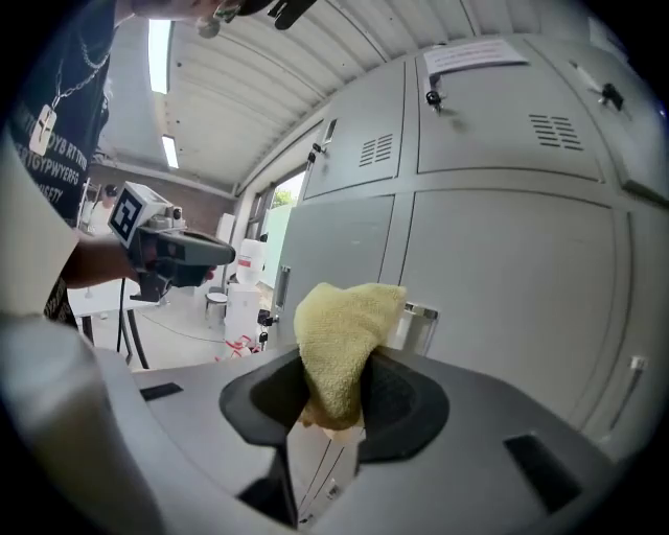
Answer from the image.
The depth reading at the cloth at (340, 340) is 8cm.
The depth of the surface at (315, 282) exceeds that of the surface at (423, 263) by 12cm.
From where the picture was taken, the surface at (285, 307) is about 35cm away.
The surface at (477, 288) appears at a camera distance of 13cm.
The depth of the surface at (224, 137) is 180cm.
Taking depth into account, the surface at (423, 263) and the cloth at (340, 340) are 15cm apart.
